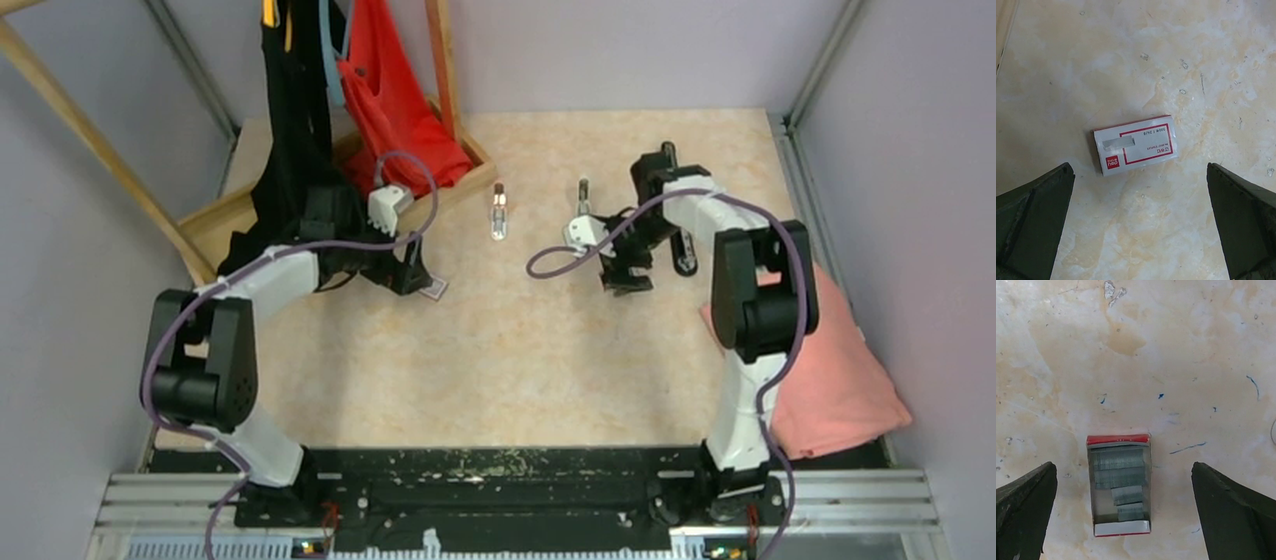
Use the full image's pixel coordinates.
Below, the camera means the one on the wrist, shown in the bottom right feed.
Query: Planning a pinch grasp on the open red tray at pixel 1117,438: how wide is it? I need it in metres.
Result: Approx. 0.038 metres
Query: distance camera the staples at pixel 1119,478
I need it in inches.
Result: Approx. 6.6 inches
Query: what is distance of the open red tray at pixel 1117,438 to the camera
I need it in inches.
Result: Approx. 6.3 inches
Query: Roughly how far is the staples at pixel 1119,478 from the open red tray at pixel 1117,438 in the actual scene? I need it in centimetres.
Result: Approx. 2.7 centimetres
